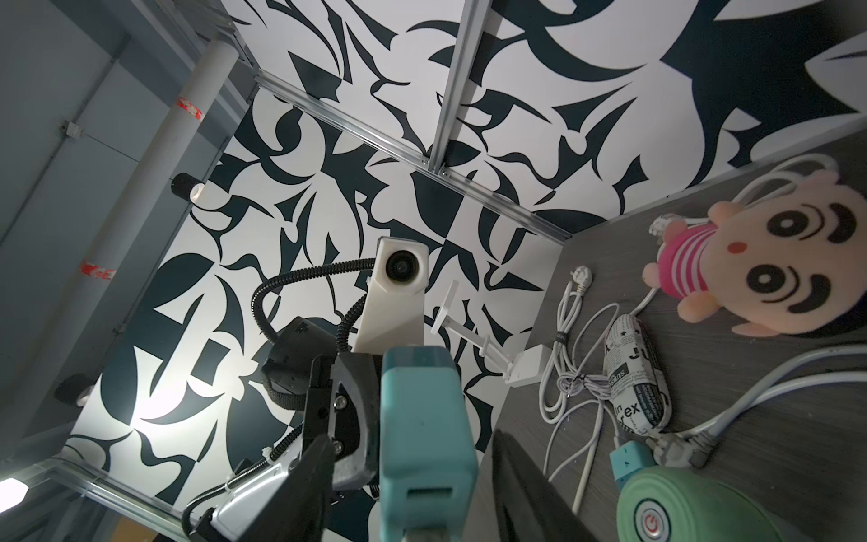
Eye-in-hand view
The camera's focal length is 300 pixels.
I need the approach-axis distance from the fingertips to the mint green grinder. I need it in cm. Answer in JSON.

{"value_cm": 5.8}

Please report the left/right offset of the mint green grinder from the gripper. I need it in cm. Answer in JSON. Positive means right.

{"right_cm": 17.4}

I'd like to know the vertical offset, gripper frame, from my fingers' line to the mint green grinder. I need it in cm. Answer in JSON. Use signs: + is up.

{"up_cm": -13.6}

